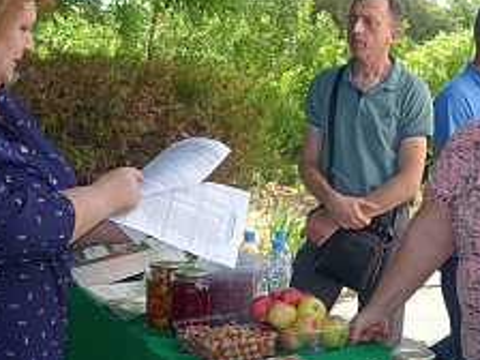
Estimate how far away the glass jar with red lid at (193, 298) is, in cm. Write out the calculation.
Edges: (190, 267), (190, 319)
Real size ≈ 17.6 cm
Size in pixels = 319 − 267 = 52 px
Focal length ≈ 920 px
Distance from the camera = focal length × real size / size in pixels = 920 × 17.6 / 52 = 311.4 cm
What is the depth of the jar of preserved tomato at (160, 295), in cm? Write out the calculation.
Edges: (164, 261), (154, 328)
Real size ≈ 23.2 cm
Size in pixels = √((164 − 154)² + (328 − 261)²) = 68 px
Distance from the camera = focal length × real size / size in pixels = 920 × 23.2 / 68 = 313.9 cm
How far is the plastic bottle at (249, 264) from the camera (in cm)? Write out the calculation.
Edges: (243, 234), (265, 292)
Real size ≈ 23.8 cm
Size in pixels = √((265 − 243)² + (292 − 234)²) = 62 px
Distance from the camera = focal length × real size / size in pixels = 920 × 23.8 / 62 = 353.2 cm
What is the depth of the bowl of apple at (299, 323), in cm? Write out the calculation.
Edges: (252, 321), (347, 321)
Real size ≈ 30.2 cm
Size in pixels = 347 − 252 = 95 px
Distance from the camera = focal length × real size / size in pixels = 920 × 30.2 / 95 = 292.5 cm
